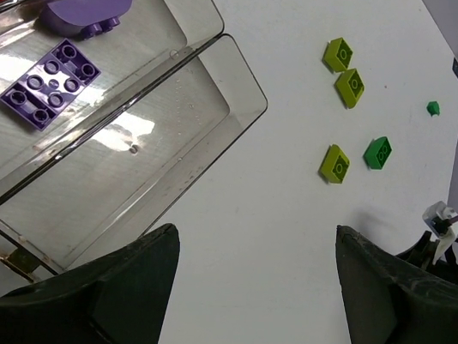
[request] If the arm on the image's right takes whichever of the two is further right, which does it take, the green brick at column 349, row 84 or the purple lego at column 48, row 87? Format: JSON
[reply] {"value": "the green brick"}
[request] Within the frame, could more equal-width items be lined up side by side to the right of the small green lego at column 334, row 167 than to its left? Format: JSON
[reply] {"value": "no"}
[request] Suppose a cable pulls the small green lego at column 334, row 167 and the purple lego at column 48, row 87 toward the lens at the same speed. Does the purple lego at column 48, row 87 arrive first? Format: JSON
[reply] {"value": "yes"}
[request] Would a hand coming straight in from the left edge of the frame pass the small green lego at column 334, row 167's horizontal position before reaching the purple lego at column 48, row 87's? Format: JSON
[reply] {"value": "no"}
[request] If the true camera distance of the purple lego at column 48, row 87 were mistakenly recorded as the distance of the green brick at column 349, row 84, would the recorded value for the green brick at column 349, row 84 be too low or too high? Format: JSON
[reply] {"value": "too low"}
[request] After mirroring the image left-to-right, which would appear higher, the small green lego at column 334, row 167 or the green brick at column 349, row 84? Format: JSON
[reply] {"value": "the green brick"}
